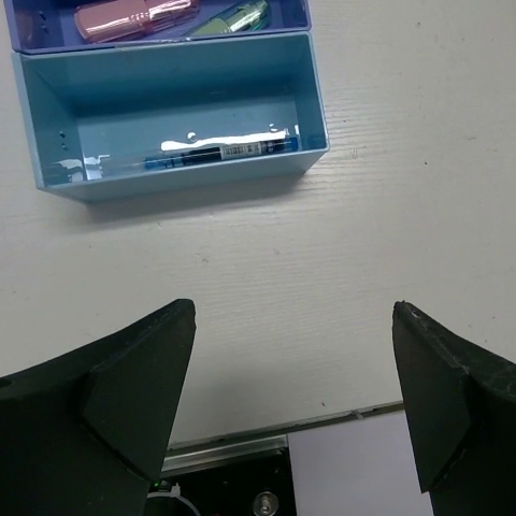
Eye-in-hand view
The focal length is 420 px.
Question: What advance is still needed to bring the fingertips level with the light blue bin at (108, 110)?
Options: 7.5 inches | 1.6 inches | 16.0 inches | 3.5 inches
Answer: 7.5 inches

Question: can u tell if the light blue bin is left or right of gripper
Options: right | left
Answer: left

